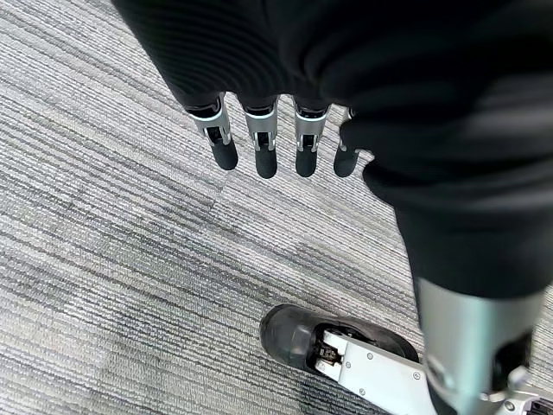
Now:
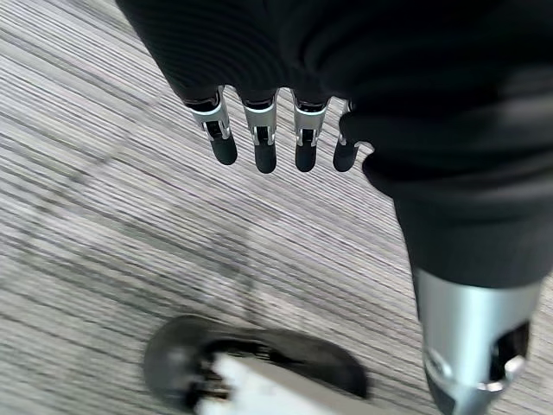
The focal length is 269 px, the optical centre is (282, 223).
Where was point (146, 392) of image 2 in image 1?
[263, 356]
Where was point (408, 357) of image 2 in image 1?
hidden
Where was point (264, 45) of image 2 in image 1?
on the gripper
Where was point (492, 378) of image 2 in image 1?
on the gripper
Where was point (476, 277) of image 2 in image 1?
on the gripper
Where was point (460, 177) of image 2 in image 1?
on the gripper
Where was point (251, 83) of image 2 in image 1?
on the gripper
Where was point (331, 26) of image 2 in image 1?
on the gripper
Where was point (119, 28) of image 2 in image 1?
hidden
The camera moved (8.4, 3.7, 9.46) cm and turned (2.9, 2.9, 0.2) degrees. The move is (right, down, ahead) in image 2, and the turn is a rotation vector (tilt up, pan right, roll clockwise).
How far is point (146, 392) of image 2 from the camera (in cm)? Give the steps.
Same point in image 1: (263, 356)
Lens distortion: small
Without the rotation = (263, 356) rotated by (-2.9, -2.9, -0.2) degrees = (249, 374)
Shift in x = 249 - 146 = 103 px
Pixels from centre = 249 - 282 = -33 px
Depth = (focal length × move right - pixels from centre × move ahead) / shift = (269 × 8.4 - (-33) × 9.46) / 103 = (2259.6 - (-312.18)) / 103 = 2571.78 / 103 = 25.0 cm
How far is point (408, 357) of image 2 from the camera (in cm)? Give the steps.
Same point in image 1: hidden, so can't triangulate
Estimated depth ≈ 36.2 cm
